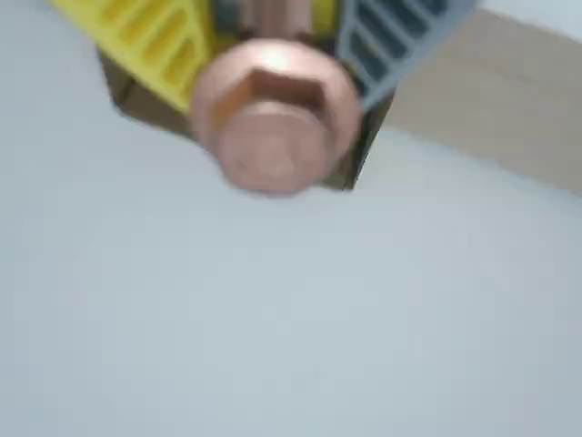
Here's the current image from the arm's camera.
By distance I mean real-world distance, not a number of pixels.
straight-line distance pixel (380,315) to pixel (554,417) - 226 millimeters
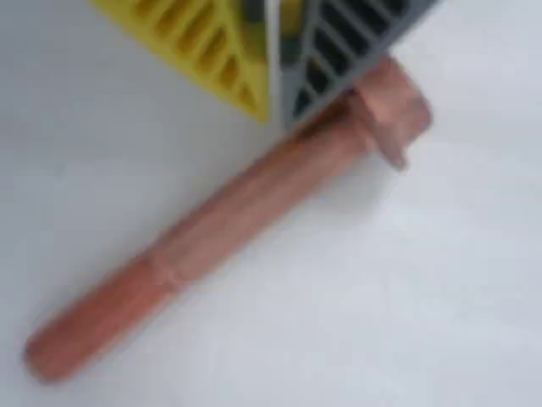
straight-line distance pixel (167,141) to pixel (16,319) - 98 millimeters
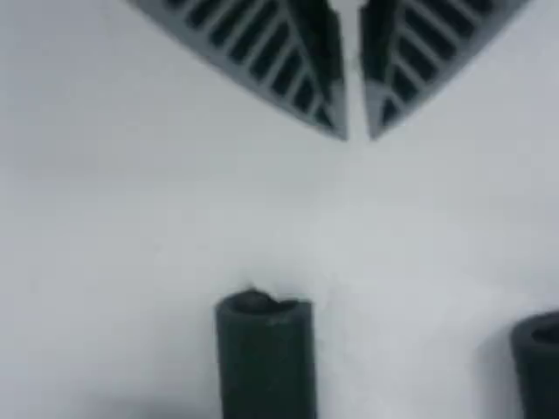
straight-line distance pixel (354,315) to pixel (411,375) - 28 millimeters
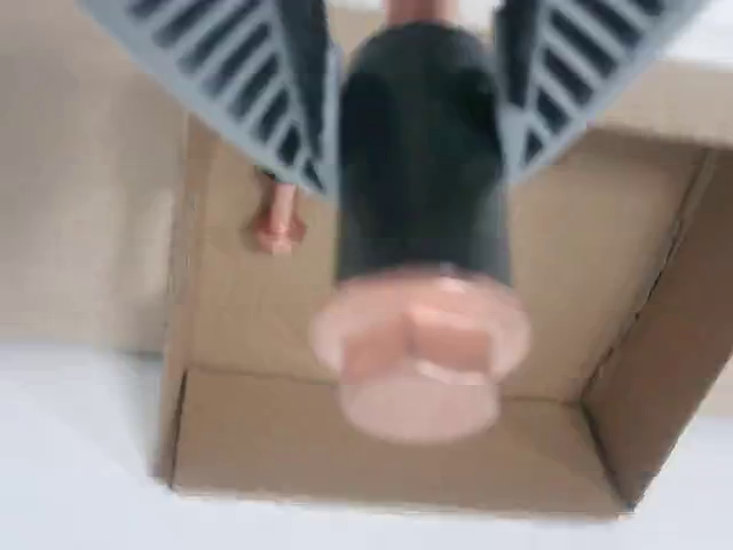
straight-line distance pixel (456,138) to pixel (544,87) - 18 millimeters
